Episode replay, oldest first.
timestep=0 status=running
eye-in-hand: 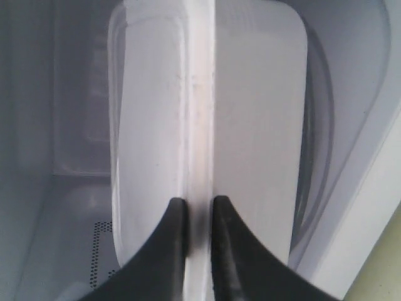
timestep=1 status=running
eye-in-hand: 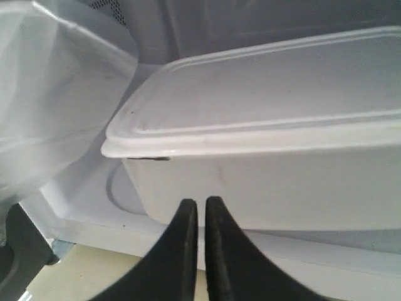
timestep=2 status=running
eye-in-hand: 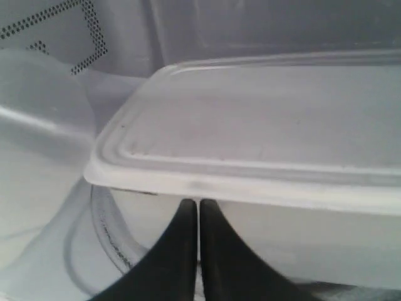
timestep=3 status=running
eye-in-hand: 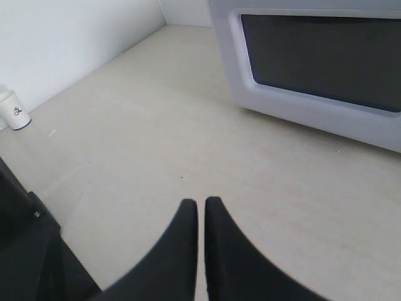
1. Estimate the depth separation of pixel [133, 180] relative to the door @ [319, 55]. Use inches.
Pixel [133, 180] sits 5.1 in further back.
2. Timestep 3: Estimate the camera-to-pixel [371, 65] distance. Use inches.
Somewhere near 14.7 in.
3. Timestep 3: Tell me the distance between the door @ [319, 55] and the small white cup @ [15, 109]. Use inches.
Looks like 28.8 in.
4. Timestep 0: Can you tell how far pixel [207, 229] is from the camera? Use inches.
That's 3.9 in.
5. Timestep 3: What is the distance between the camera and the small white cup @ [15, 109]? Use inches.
31.1 in, roughly.
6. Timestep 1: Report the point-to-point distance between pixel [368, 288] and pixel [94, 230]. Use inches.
I'd say 6.8 in.
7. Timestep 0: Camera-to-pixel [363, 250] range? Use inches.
Somewhere near 6.7 in.
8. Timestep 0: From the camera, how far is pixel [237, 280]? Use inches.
Its depth is about 2.6 in.
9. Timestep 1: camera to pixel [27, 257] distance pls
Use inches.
About 8.6 in.
